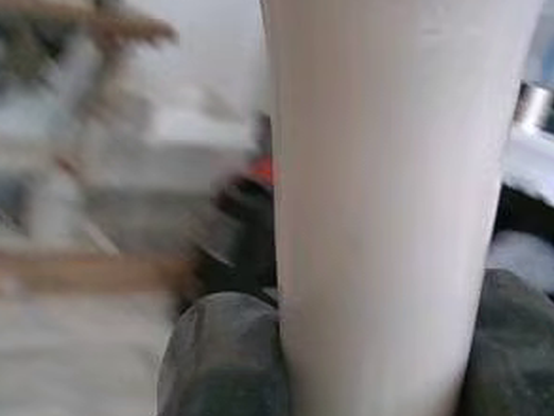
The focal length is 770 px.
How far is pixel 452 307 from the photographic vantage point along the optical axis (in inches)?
2.95

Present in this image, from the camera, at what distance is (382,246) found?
0.071 meters

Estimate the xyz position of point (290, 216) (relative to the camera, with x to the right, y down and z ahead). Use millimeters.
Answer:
(1, 1, 76)

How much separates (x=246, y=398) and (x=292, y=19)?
1.40 inches

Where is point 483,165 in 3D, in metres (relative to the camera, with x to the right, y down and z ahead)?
(0.019, -0.004, 0.070)

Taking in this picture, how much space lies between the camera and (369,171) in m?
0.068

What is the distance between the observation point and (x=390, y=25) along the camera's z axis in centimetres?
6.3

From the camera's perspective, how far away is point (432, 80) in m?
0.065

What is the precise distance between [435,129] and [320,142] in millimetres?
10

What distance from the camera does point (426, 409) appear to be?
7.9 cm

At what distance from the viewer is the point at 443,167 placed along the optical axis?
6.8cm

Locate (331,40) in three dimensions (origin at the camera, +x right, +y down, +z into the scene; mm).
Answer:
(5, -14, 65)

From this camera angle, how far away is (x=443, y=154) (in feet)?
0.222

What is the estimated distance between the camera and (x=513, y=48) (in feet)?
0.221
